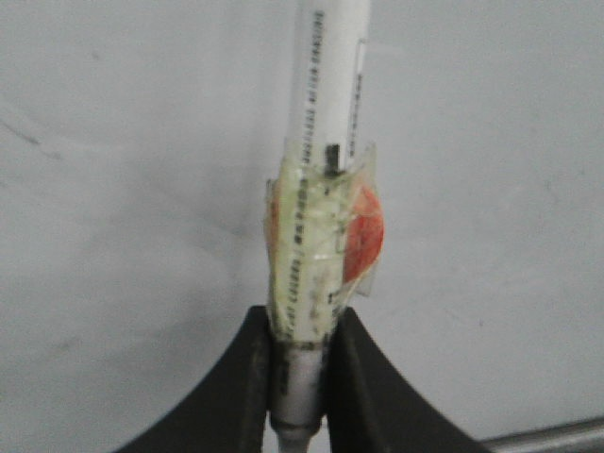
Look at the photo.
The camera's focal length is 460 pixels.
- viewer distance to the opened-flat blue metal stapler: opened-flat blue metal stapler not visible
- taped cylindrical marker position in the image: (327, 142)
